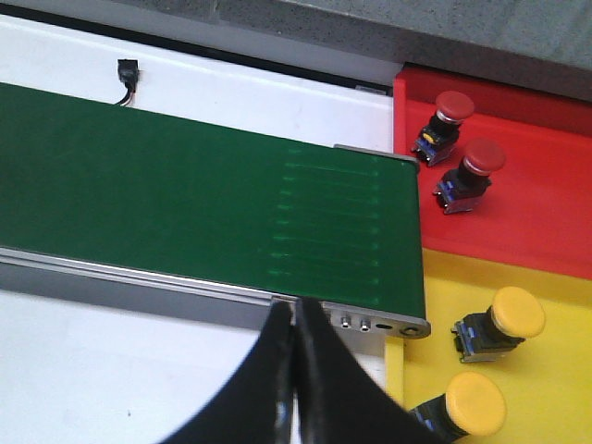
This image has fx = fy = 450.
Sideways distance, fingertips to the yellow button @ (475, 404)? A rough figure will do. 11 cm to the right.
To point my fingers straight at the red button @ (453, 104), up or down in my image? Up.
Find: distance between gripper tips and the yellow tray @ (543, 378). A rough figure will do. 34 cm.
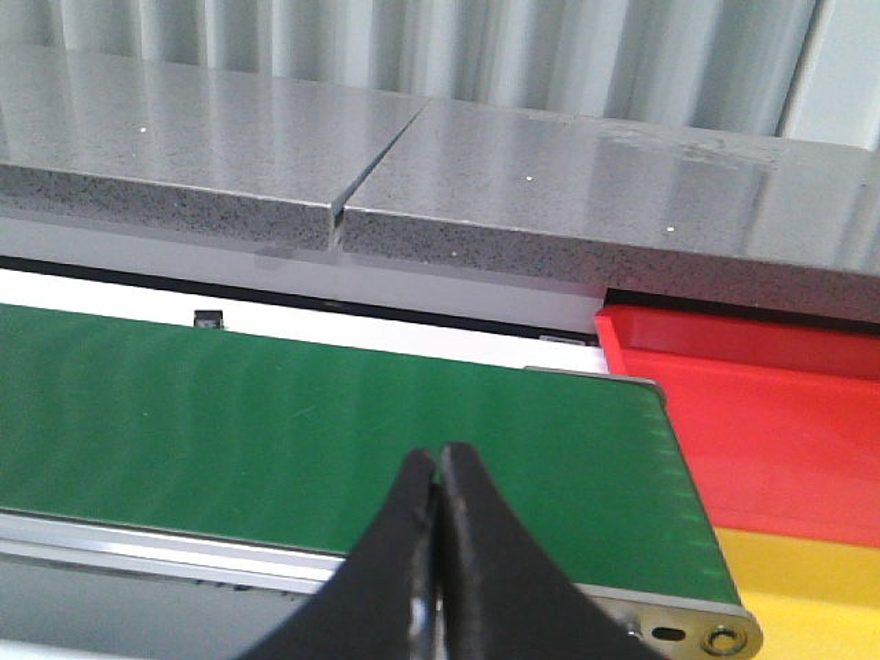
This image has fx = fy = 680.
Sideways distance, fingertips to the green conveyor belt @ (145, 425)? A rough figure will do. 13 cm to the left.
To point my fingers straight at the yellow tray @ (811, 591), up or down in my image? Down.
